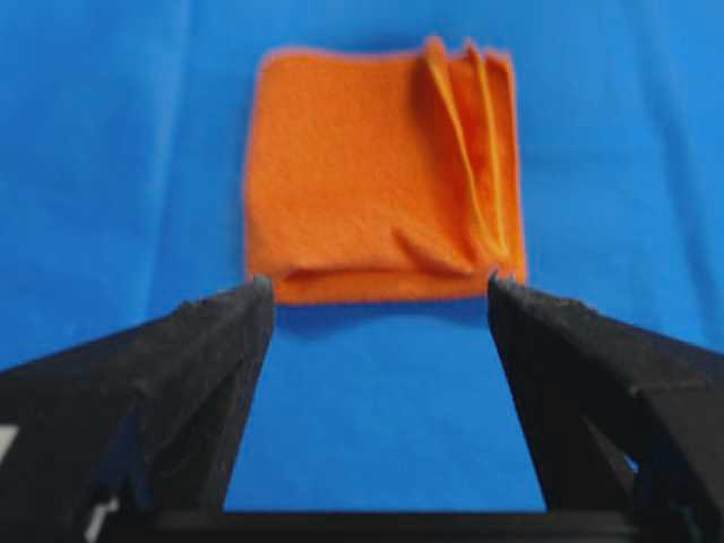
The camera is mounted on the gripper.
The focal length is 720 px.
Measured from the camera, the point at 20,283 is 40 cm away.
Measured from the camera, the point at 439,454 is 33 cm away.
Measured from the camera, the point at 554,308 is 13 cm away.
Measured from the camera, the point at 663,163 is 38 cm away.
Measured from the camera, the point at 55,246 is 41 cm away.
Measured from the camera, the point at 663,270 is 35 cm away.
